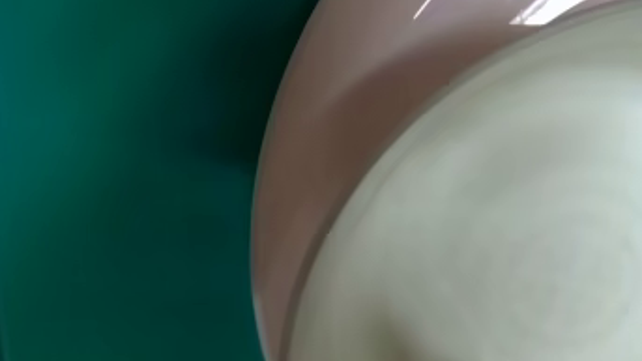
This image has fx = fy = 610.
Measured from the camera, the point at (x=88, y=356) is 150 mm away.
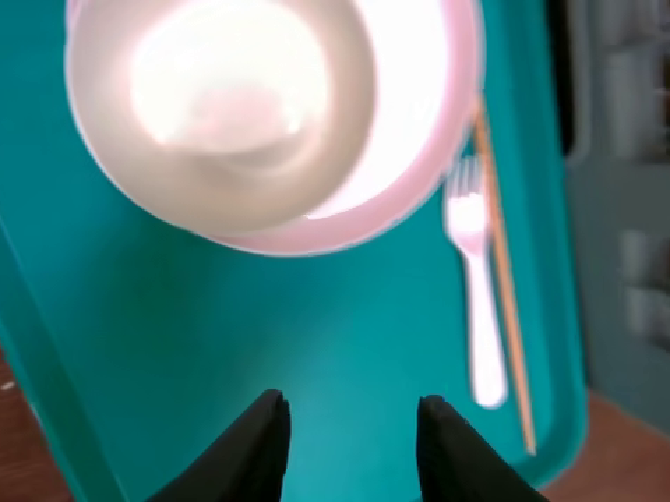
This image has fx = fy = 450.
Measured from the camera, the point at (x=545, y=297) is 277 mm away.
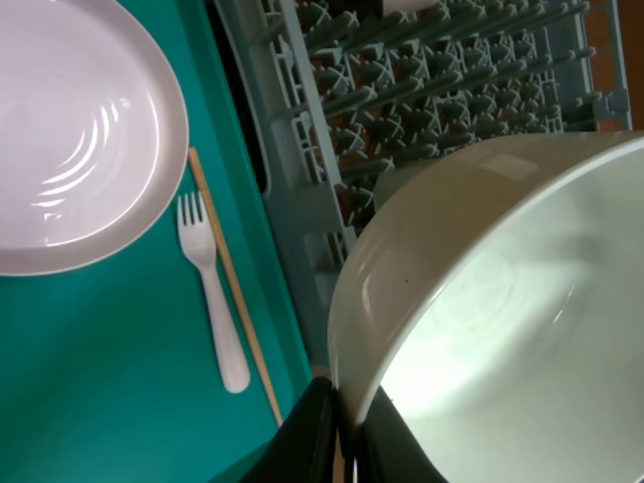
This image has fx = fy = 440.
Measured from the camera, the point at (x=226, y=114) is 335 mm away.
